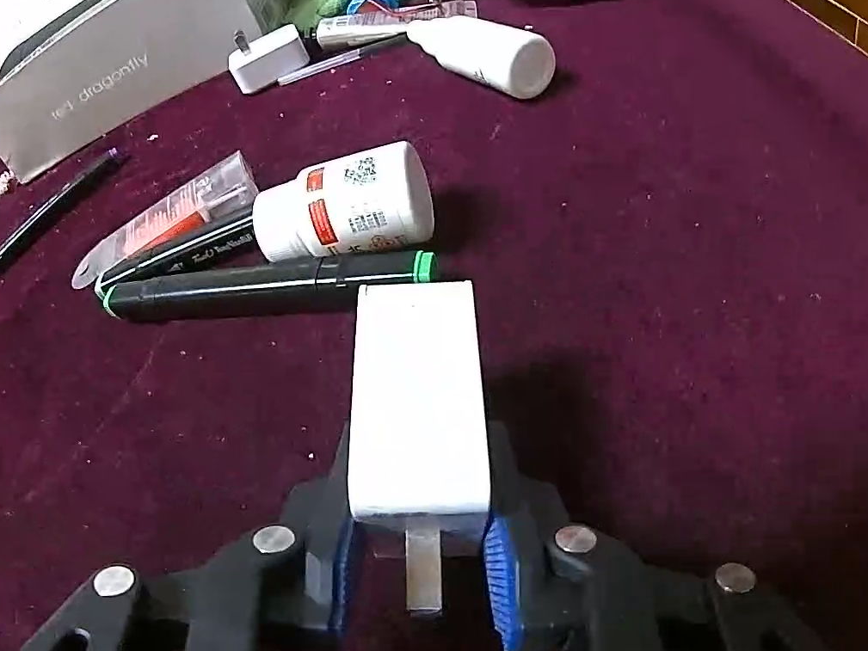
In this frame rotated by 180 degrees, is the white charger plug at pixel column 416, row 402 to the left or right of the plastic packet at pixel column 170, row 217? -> Left
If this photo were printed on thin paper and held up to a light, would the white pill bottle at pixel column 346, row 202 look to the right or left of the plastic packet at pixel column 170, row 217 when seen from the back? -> Left
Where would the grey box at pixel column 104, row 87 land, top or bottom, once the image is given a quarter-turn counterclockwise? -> Bottom
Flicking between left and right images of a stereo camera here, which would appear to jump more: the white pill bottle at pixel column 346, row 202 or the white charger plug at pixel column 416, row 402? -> The white charger plug
